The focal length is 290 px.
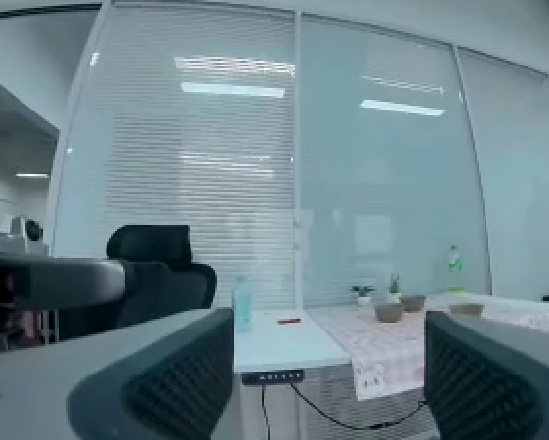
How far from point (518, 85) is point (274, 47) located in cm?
187.2

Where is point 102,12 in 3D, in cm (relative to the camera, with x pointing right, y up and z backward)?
(-102.5, 111.0, -133.8)

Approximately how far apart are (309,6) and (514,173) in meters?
1.699

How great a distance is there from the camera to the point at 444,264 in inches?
55.96

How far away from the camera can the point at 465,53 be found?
1579mm

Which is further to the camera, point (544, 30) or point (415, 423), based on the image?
point (544, 30)

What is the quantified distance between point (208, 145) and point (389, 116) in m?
0.977

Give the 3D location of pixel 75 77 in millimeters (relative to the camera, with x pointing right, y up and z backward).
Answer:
(-1046, 678, -1289)

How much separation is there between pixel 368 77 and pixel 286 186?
2.641 ft

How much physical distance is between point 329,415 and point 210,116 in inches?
60.48

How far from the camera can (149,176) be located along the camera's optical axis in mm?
1313

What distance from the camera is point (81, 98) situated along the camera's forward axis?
1304 mm

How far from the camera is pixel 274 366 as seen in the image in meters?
0.687

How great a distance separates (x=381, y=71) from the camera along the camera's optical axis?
148.7 centimetres

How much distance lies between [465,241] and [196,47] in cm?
182.4

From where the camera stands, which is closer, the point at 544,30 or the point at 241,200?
the point at 241,200

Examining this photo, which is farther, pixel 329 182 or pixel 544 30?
pixel 544 30

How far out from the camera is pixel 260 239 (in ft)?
4.393

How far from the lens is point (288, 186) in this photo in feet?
4.506

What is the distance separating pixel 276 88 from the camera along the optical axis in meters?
1.418

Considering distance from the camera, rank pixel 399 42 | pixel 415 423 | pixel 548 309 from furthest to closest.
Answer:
pixel 399 42 > pixel 415 423 > pixel 548 309

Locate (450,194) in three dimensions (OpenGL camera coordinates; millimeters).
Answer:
(976, 120, -1458)

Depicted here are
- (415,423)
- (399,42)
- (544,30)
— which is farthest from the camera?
(544,30)
